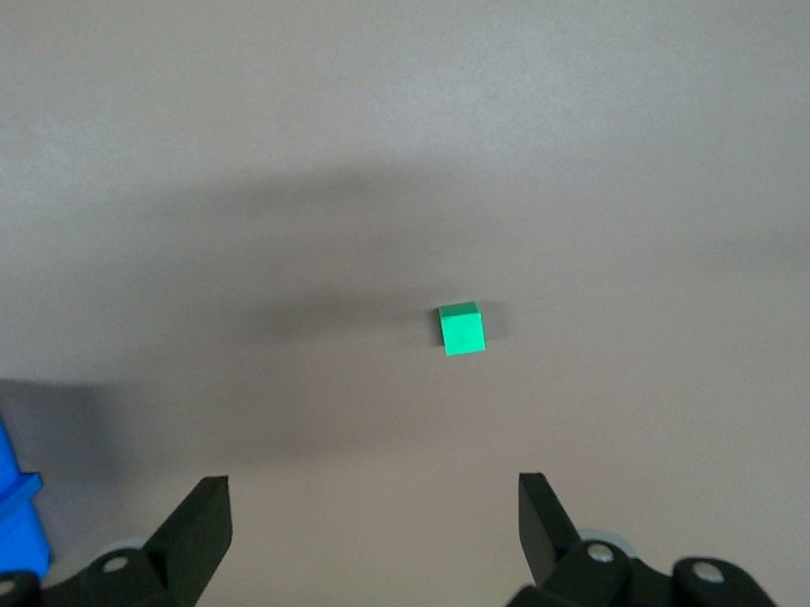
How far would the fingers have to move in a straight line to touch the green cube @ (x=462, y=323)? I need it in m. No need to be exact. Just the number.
0.28
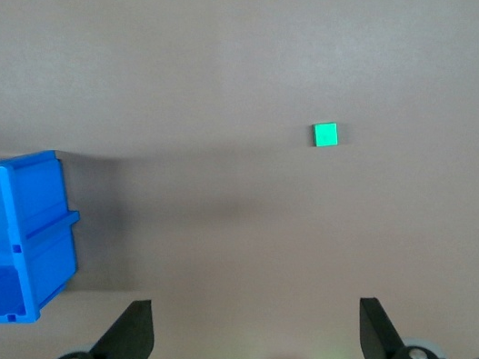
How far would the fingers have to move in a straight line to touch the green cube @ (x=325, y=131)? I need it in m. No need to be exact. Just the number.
0.45
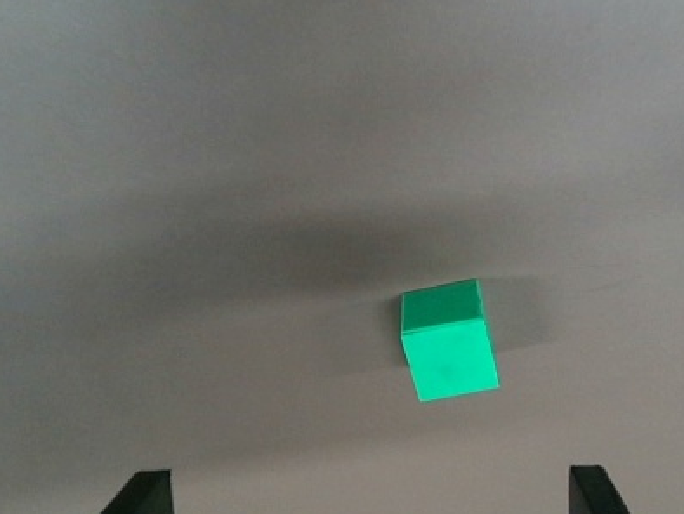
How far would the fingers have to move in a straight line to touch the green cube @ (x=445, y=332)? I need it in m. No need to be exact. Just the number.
0.12
